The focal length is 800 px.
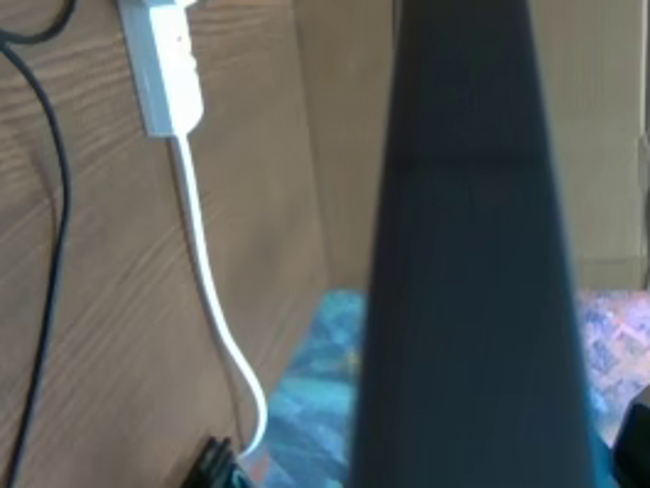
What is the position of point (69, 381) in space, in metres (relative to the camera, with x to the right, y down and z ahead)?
(-0.160, 0.087, 0.559)

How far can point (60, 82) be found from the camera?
54.0cm

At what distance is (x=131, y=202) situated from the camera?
2.060 ft

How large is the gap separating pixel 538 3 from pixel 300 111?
323 mm

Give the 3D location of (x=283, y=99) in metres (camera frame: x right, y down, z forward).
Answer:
(-0.045, -0.171, 0.951)

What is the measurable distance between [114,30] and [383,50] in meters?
0.44

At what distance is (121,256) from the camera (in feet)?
2.02

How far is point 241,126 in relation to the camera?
83.0cm

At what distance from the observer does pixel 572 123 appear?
0.94 m

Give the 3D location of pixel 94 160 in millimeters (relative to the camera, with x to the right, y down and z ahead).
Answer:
(-155, -59, 581)

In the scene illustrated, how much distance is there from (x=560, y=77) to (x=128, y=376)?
0.59 m

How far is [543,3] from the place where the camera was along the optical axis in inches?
35.16

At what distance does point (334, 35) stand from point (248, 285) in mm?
340

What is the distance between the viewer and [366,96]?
101.2cm

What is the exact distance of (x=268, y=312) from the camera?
901mm

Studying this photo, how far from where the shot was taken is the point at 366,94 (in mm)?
1010

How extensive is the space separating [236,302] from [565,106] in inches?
17.79

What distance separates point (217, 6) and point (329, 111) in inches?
11.53
